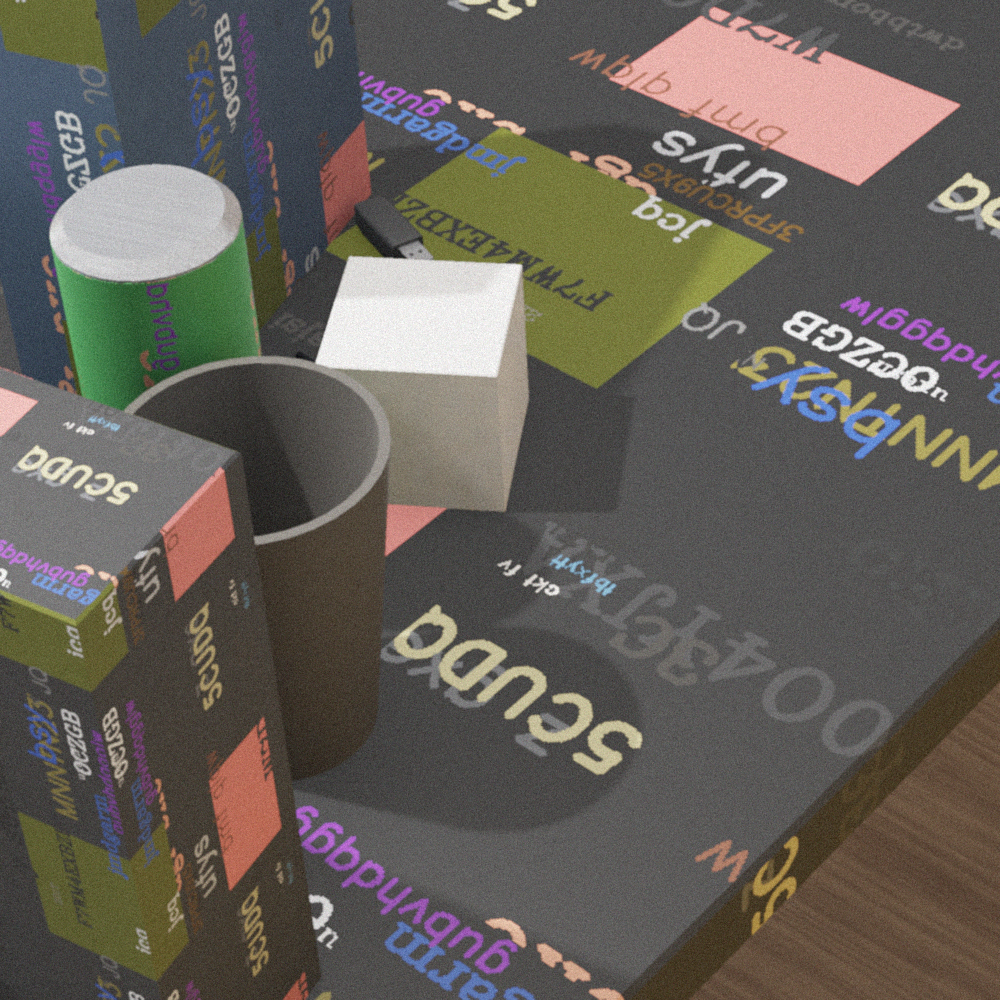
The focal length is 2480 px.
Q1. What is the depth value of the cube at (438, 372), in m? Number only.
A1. 0.750

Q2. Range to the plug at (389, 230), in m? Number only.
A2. 0.882

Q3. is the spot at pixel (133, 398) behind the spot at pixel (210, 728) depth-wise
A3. Yes.

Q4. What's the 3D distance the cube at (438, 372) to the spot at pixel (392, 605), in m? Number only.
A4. 0.072

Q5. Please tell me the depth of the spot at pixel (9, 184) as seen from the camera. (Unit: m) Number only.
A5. 0.773

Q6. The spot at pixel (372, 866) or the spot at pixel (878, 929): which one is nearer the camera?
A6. spot at pixel (372, 866)

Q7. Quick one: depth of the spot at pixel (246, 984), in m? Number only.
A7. 0.613

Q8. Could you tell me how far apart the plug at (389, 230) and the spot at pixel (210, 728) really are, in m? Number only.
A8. 0.359

